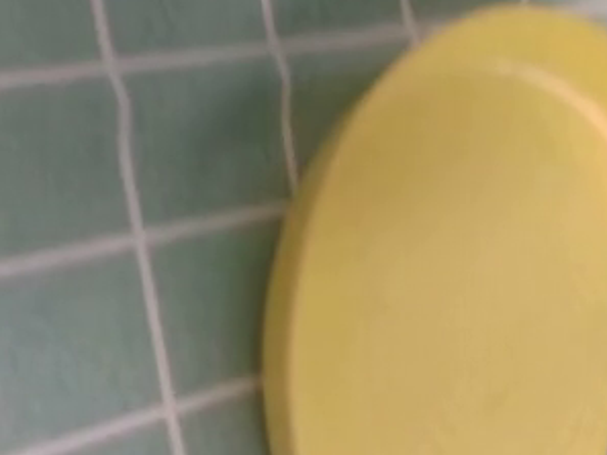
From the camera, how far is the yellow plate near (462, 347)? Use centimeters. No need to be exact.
35 cm or so.
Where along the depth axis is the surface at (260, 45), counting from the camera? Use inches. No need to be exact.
12 in from the camera.
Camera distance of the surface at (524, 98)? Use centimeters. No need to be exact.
It's 37 cm away.
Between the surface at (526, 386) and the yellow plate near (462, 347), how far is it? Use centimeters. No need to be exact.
Roughly 3 cm in a straight line.
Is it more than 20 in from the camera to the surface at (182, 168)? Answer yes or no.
No
